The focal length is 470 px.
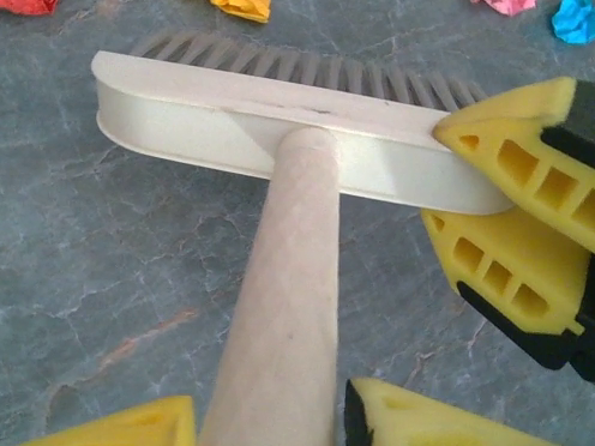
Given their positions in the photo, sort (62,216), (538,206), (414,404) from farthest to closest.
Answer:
(62,216) > (538,206) > (414,404)

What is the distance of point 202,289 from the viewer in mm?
244

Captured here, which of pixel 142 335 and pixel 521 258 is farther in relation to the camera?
pixel 142 335

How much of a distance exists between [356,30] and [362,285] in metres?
0.174

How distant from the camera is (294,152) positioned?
0.137 m

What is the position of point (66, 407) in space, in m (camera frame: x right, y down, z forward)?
(-0.104, 0.083, 0.203)

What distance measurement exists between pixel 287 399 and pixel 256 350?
0.036 ft

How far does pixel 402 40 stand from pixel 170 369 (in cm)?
27.5

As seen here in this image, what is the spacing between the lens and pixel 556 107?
5.08 inches

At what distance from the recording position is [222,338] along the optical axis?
245 millimetres

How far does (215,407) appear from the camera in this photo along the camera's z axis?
0.077 m

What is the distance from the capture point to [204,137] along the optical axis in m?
0.152

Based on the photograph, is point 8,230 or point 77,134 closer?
point 8,230

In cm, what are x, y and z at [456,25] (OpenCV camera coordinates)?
(12.4, -15.5, 38.2)

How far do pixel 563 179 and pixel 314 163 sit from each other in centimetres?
6.5

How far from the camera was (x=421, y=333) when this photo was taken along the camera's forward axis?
0.314 m

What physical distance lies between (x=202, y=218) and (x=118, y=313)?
0.213 feet

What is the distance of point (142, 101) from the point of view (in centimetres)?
14.5

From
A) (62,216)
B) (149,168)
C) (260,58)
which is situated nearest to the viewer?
(260,58)

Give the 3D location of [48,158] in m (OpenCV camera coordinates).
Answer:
(-0.118, -0.031, 0.216)

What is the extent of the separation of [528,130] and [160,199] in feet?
0.569

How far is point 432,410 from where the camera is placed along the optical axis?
76 millimetres

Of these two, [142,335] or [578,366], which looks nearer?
[578,366]
